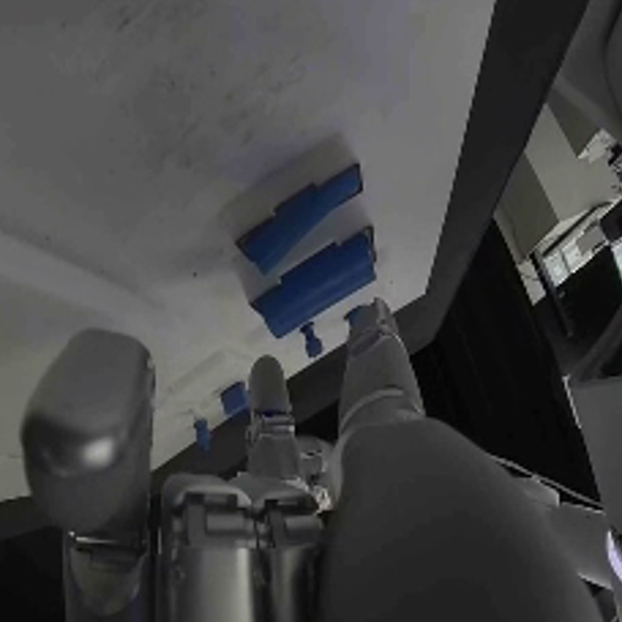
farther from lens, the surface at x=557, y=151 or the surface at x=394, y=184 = The surface at x=557, y=151
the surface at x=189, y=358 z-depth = 24 cm
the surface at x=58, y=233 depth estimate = 11 cm
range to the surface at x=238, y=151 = 13 cm
